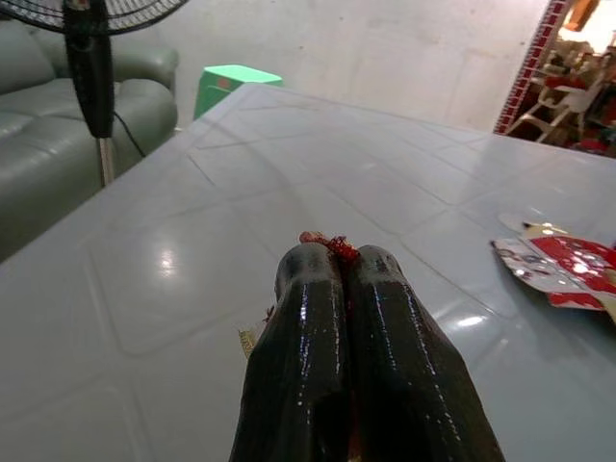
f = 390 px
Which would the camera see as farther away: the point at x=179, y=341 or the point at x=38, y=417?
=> The point at x=179, y=341
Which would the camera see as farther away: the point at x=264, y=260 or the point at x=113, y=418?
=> The point at x=264, y=260
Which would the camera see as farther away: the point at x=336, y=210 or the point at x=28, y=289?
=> The point at x=336, y=210
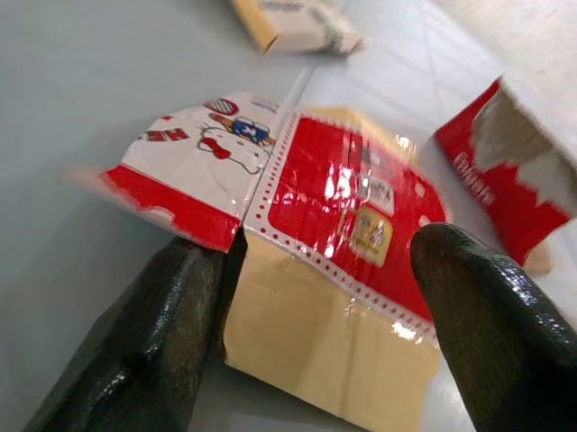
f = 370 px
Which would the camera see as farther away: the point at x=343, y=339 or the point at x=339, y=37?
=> The point at x=339, y=37
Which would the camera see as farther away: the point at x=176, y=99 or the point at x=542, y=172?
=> The point at x=542, y=172
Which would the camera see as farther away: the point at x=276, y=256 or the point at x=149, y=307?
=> The point at x=276, y=256
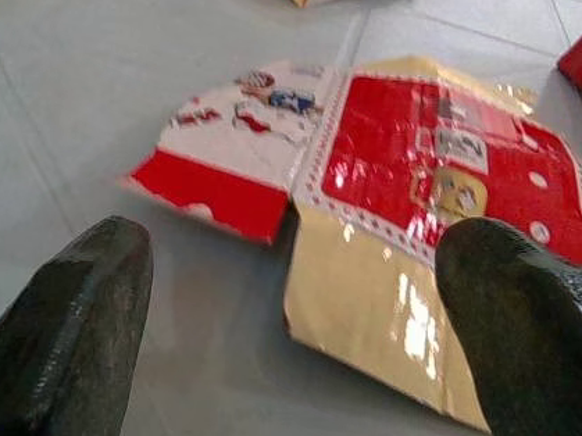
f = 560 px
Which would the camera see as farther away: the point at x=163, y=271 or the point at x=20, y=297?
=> The point at x=163, y=271
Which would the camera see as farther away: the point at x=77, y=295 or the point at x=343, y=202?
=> The point at x=343, y=202
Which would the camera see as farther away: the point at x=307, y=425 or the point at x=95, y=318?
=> The point at x=307, y=425
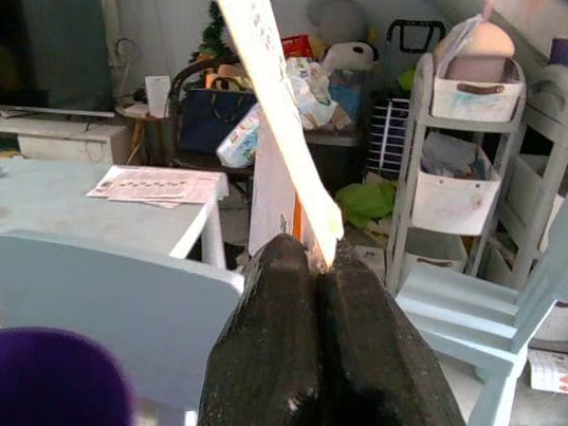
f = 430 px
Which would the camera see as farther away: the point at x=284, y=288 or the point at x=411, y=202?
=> The point at x=411, y=202
